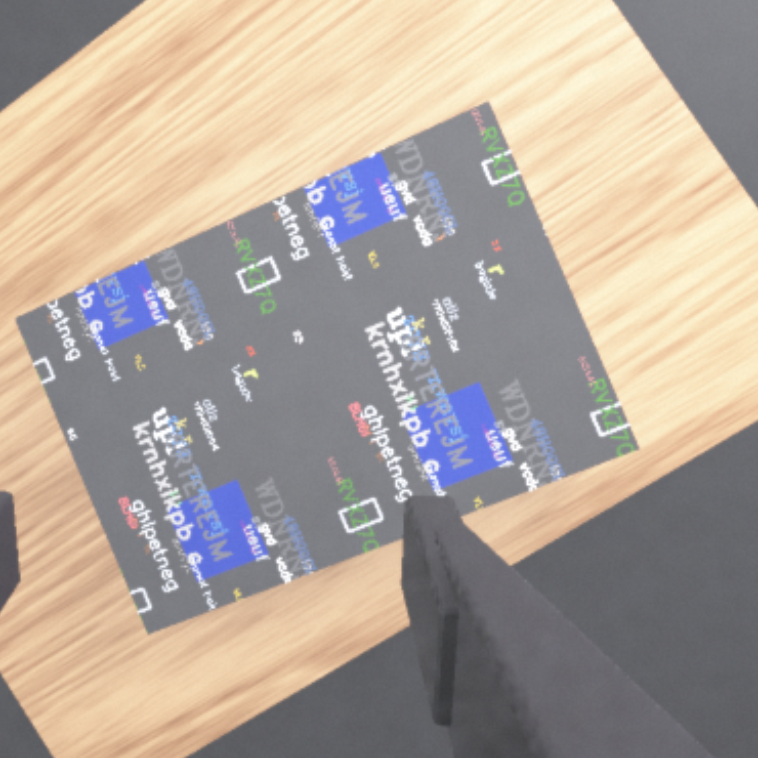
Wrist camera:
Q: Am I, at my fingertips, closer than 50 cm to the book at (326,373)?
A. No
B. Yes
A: B
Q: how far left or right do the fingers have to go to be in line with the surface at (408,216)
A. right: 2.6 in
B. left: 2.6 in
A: A
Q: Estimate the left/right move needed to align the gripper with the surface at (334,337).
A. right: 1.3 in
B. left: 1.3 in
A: A
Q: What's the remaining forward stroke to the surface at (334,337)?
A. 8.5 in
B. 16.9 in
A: A
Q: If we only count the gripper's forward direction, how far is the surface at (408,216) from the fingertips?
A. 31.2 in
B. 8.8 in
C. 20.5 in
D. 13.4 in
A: B
